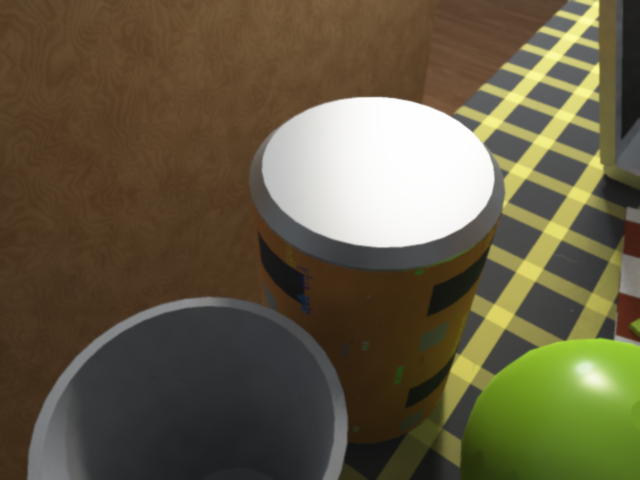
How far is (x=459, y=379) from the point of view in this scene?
0.242 m

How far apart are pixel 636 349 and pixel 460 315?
2.00 inches

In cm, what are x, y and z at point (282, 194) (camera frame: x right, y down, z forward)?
(-1.0, -1.2, 15.7)

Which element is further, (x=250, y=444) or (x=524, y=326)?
(x=524, y=326)

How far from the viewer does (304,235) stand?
14.8 cm

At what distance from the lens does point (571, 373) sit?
161mm

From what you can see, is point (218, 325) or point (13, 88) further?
point (13, 88)

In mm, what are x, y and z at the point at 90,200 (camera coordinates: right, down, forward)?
(-154, -26, 387)

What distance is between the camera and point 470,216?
151 millimetres

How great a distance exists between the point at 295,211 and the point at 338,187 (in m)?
0.015

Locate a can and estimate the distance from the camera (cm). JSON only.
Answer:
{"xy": [376, 247], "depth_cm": 14.4}

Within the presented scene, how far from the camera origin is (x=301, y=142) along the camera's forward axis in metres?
0.172

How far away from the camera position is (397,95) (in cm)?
71.2

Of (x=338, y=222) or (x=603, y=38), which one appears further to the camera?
(x=603, y=38)

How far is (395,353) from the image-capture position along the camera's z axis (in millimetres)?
173

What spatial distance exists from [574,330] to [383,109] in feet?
0.475

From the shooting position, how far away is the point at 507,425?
16.0 centimetres

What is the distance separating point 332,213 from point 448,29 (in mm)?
1703
